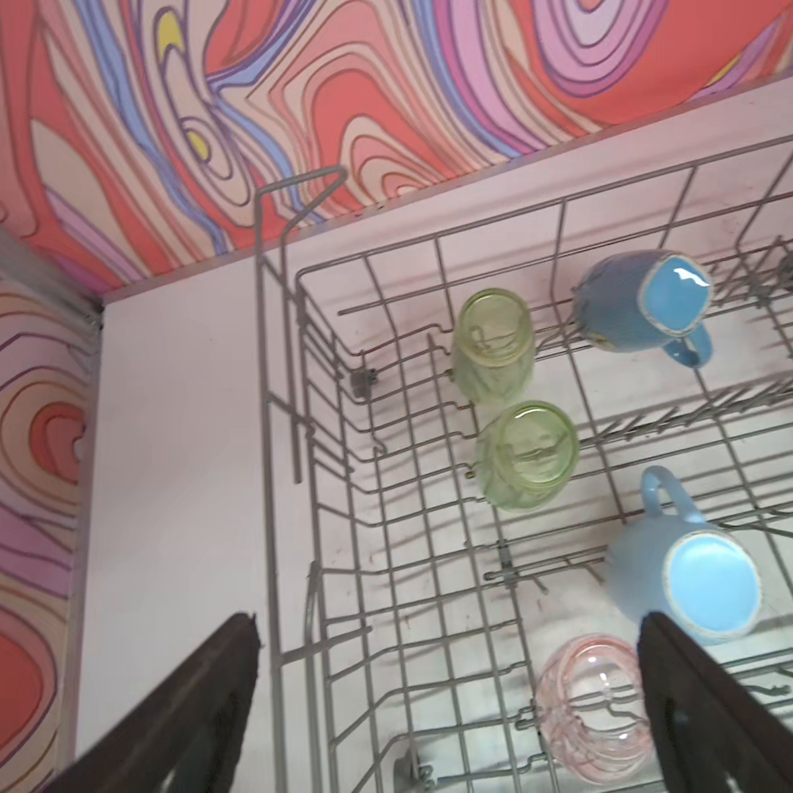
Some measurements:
If you rotated this photo by 180 degrees, would the plain light-blue mug at pixel (682, 571) be the higher of the two, compared with the patterned blue mug at pixel (643, 295)? Answer: yes
Where would the plain light-blue mug at pixel (682, 571) land, bottom or top, once the image is given a quarter-turn counterclockwise? Answer: top
If this image were displayed normally, would the patterned blue mug at pixel (643, 295) show up on the right or left half? Answer: right
